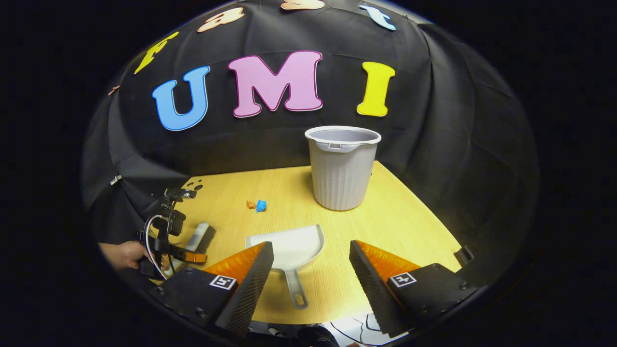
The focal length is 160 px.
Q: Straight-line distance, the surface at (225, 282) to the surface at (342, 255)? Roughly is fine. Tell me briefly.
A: ~33 centimetres
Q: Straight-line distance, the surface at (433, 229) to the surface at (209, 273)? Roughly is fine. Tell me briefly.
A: ~55 centimetres
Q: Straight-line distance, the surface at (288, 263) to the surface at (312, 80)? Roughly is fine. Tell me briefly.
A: ~64 centimetres
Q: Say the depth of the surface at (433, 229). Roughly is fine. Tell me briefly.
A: Around 34 centimetres.
